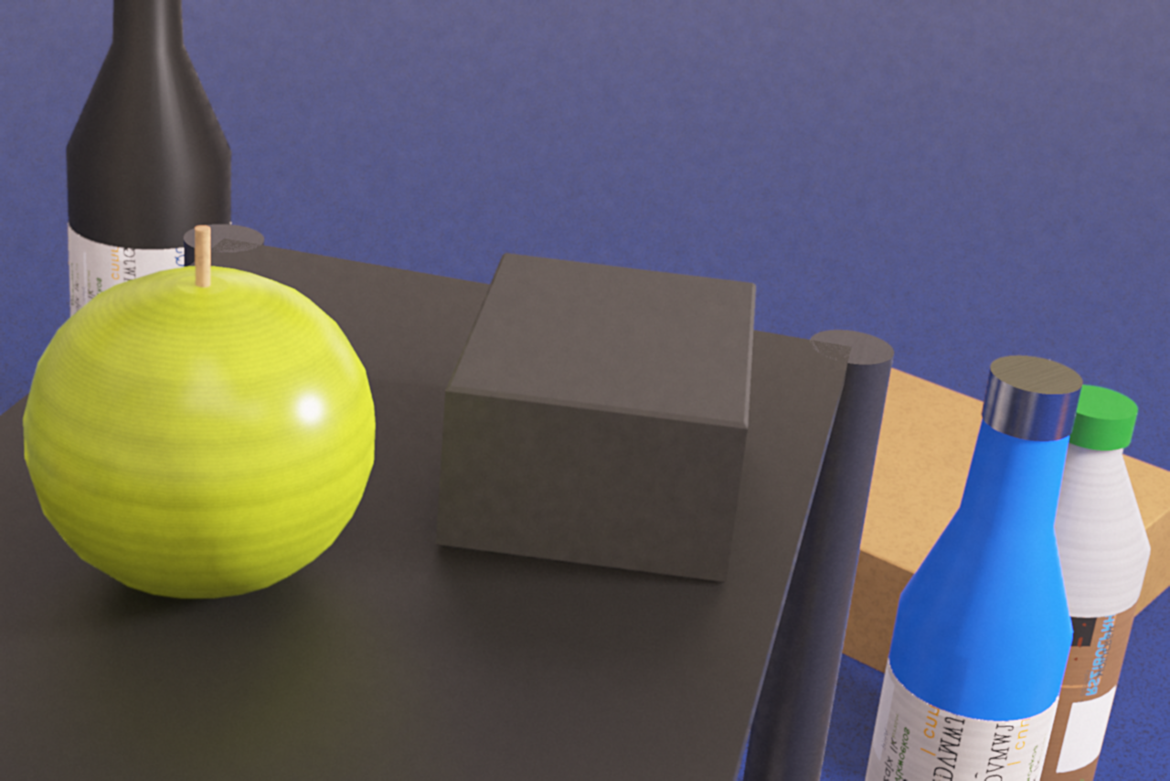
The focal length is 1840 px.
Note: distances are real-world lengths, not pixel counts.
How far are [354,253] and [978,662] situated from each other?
29.34 inches

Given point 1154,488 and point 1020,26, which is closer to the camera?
point 1154,488

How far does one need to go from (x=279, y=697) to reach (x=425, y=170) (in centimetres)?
117.4

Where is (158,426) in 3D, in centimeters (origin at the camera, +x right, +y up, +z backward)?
(-6.8, -0.6, -29.3)

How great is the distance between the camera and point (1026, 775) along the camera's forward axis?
642 millimetres

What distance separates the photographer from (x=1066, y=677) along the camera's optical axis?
0.710 meters

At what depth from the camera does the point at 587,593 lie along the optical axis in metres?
0.338

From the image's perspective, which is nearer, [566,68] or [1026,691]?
[1026,691]

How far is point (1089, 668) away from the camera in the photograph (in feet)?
2.330

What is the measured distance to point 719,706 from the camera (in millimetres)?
309

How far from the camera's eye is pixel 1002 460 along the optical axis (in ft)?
1.977

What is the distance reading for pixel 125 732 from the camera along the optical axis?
28.8 centimetres

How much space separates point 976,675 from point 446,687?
1.148ft

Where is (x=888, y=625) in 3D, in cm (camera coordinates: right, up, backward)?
(13.9, -10.8, -84.5)

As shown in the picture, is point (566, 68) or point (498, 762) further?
point (566, 68)

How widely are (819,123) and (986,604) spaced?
1.103m

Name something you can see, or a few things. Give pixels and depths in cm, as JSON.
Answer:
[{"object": "bottle", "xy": [987, 601], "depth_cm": 61.3}]

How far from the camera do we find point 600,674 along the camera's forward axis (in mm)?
315
